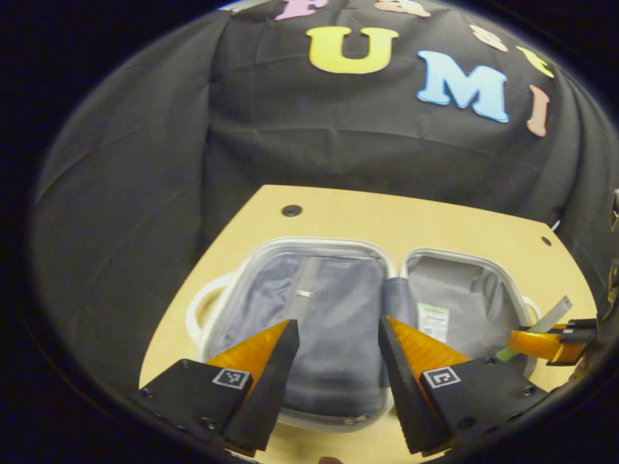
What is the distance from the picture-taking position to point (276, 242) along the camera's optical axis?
13.34 inches

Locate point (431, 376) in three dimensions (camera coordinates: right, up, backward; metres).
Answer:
(0.048, -0.069, -0.054)

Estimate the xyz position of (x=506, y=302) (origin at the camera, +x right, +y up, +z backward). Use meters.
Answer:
(0.336, -0.141, -0.212)

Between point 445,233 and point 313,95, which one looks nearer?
point 445,233

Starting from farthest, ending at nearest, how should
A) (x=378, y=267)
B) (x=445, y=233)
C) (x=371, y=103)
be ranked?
(x=371, y=103), (x=445, y=233), (x=378, y=267)

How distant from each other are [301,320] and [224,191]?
3.311 ft

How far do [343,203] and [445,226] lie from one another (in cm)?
30.9

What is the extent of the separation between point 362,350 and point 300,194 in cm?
53.5

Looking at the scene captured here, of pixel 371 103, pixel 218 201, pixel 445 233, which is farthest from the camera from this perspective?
pixel 218 201

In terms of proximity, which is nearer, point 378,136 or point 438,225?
point 438,225

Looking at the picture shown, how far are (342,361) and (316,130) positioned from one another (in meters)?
0.830

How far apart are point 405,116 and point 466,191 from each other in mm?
420

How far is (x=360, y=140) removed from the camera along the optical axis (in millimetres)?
697

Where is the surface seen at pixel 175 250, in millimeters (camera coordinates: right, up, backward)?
(-641, -92, -822)

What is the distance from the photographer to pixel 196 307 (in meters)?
0.297

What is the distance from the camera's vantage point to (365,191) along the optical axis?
806 mm

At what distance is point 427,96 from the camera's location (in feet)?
1.652

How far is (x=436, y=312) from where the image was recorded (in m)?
0.271

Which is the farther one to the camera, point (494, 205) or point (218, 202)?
point (218, 202)

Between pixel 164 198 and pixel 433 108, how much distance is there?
45.04 inches

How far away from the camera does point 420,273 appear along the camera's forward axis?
1.091 feet

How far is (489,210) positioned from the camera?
2.110 feet

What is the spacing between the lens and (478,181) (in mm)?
603
